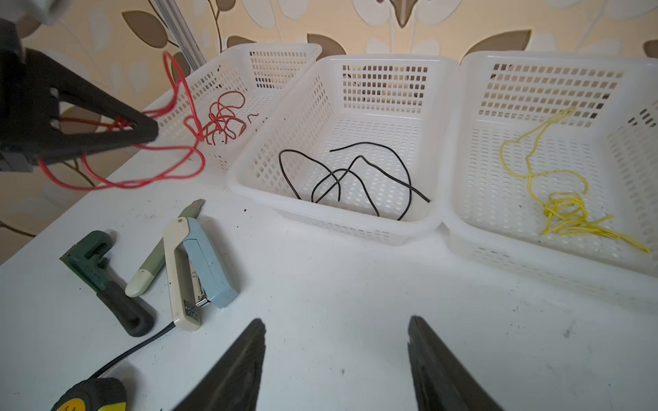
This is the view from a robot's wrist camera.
left or right the black tool handle at (133, 317):
left
the stapler at (190, 249) side relative to gripper (left/right):
left
gripper advance to level with the black tool handle at (133, 317):
141 mm
